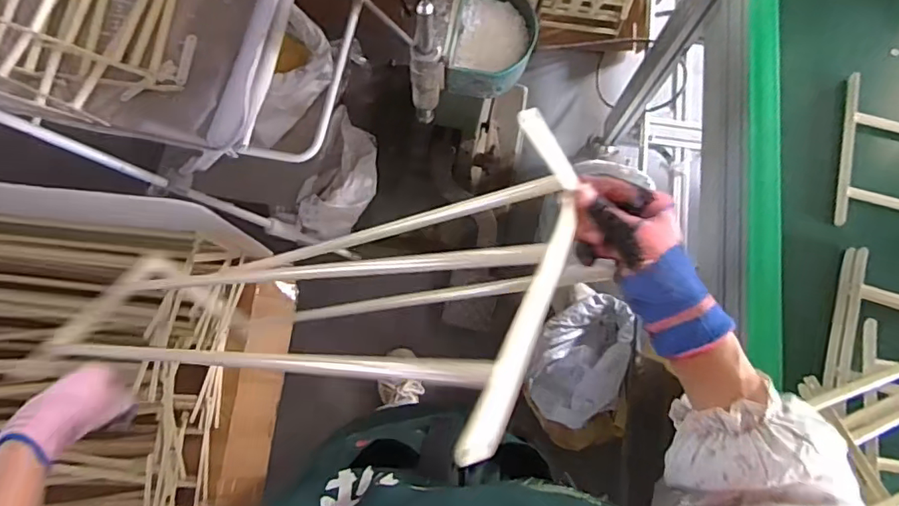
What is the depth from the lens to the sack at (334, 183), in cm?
141.8
